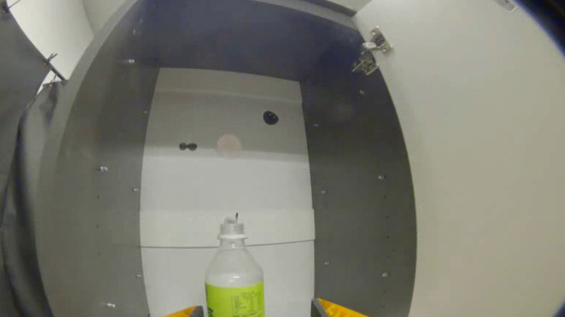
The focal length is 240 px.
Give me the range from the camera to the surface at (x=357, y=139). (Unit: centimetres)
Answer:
Roughly 39.6 centimetres from the viewpoint.
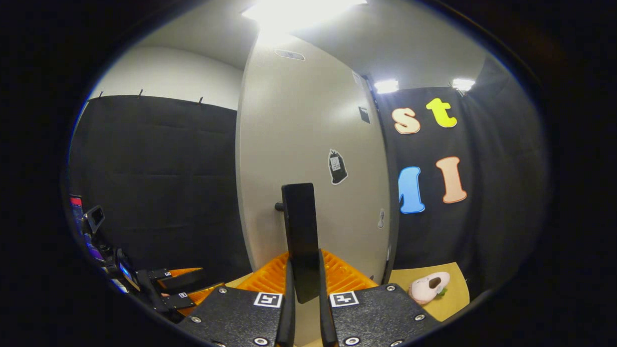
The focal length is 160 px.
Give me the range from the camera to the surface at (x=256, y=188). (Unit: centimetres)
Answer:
Roughly 12.9 centimetres from the viewpoint.
